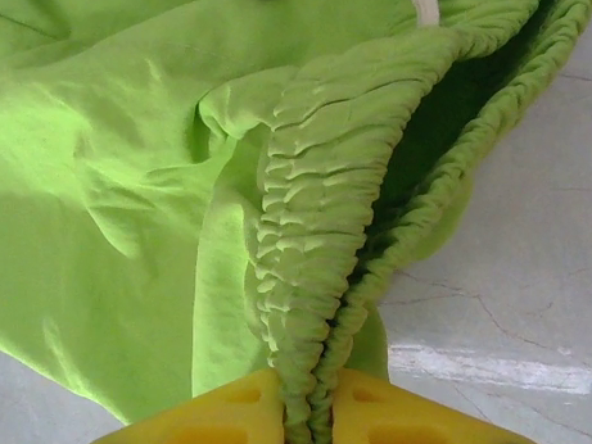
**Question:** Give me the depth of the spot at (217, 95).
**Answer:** It's about 146 mm away.

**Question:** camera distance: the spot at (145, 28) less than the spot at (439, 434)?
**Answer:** No

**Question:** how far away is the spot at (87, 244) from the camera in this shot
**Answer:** Depth: 228 mm.

